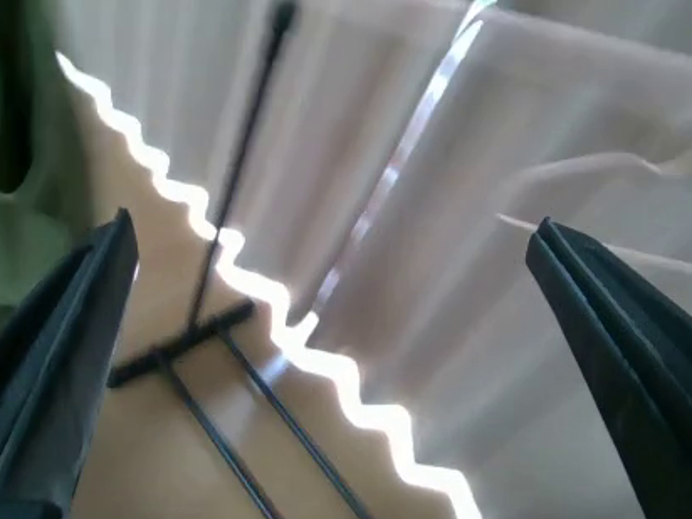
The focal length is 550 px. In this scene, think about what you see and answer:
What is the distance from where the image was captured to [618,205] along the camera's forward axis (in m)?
0.689

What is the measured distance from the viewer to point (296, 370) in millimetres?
1197

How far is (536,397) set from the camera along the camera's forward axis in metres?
0.910

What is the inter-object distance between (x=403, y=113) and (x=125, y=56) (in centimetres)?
69.5

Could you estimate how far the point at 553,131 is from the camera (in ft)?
2.262

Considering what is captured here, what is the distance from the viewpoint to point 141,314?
115.2 cm

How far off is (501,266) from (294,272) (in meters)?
0.463

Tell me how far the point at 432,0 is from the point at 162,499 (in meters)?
0.922

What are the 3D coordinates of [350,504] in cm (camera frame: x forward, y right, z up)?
(106.2, 0.8, -47.9)

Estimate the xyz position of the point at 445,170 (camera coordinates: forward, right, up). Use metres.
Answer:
(0.809, 0.144, 0.129)

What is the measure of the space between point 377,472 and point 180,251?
0.668m

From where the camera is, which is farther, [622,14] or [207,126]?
[207,126]

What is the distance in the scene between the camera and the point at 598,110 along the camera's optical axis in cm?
64.7

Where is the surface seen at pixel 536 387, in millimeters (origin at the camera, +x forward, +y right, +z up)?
(900, 304, -205)

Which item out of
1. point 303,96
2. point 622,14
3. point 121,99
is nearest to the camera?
point 622,14

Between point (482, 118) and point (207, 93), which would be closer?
point (482, 118)

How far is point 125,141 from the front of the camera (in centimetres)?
131.7

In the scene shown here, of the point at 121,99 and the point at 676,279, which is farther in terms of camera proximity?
the point at 121,99

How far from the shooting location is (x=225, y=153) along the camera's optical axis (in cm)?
112.9

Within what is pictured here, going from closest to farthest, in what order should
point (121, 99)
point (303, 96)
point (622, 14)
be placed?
point (622, 14) → point (303, 96) → point (121, 99)

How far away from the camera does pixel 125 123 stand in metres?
1.275

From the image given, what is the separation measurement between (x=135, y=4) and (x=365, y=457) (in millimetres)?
1023

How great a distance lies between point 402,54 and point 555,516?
85.4 centimetres
